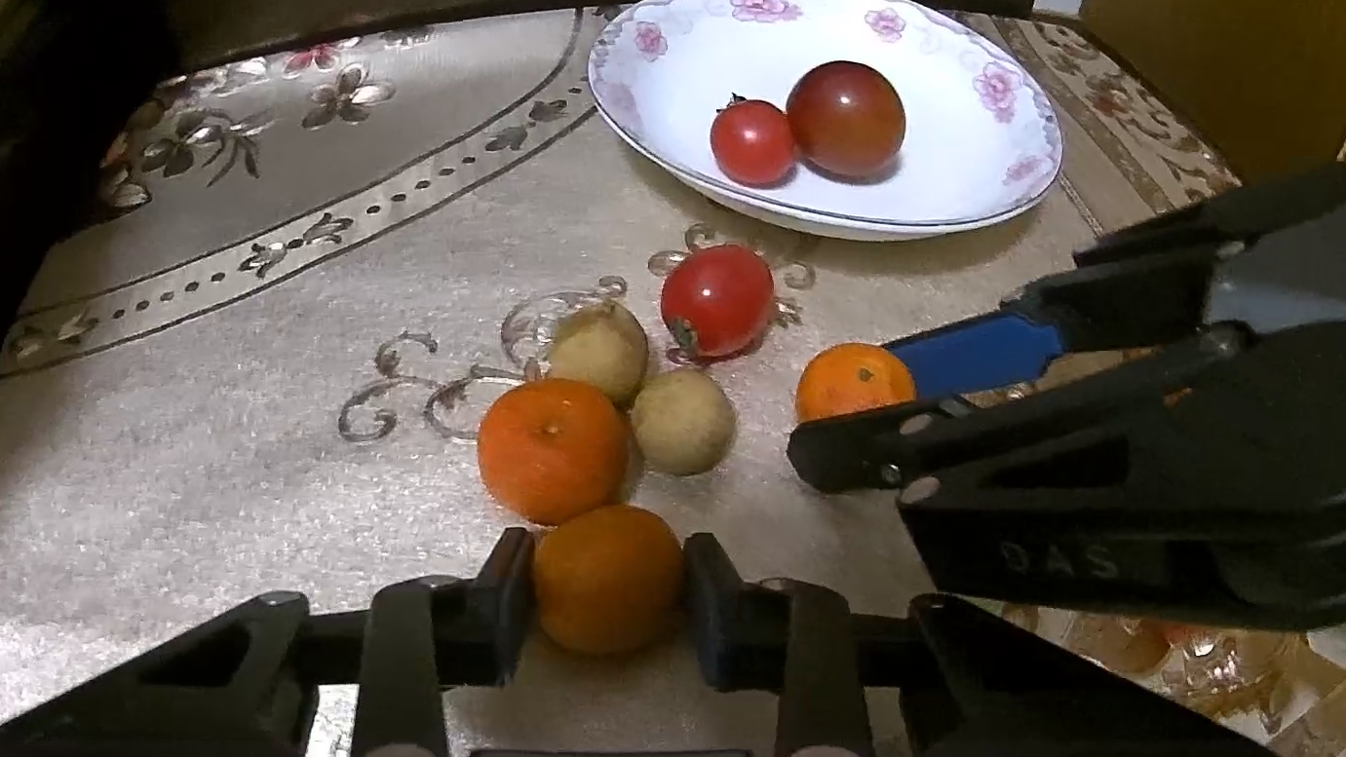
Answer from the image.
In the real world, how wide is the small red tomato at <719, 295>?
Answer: 3.2 centimetres
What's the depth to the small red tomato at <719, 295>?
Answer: 18.9 centimetres
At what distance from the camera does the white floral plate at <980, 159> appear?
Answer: 24.2 centimetres
